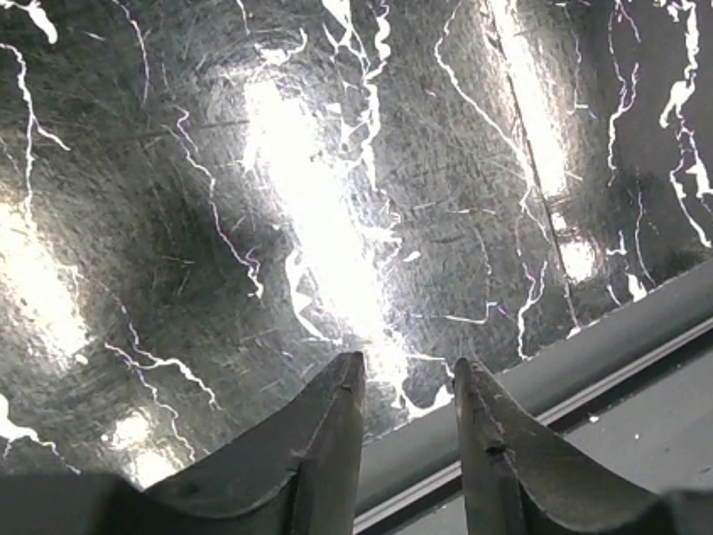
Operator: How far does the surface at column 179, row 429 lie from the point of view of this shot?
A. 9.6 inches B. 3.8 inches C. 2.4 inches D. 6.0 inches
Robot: A
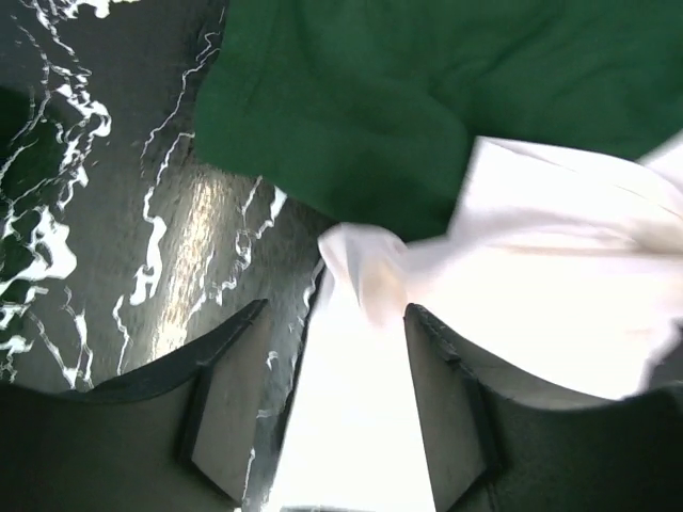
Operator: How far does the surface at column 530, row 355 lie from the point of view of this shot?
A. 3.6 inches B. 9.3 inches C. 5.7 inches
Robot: B
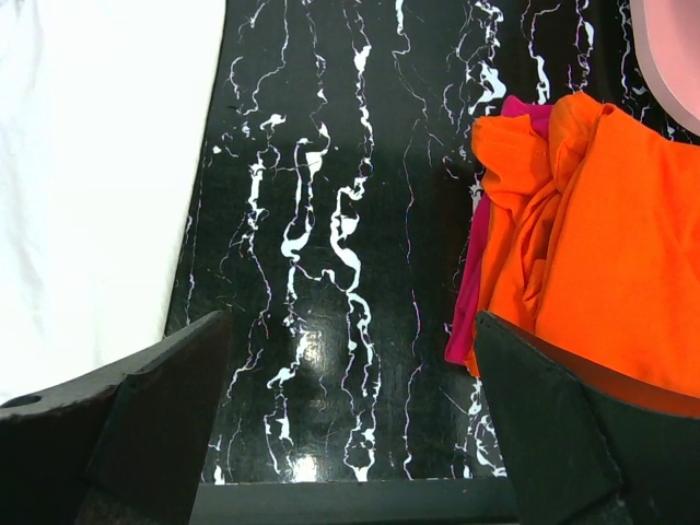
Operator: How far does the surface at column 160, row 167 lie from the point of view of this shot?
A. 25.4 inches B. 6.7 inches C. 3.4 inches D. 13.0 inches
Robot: D
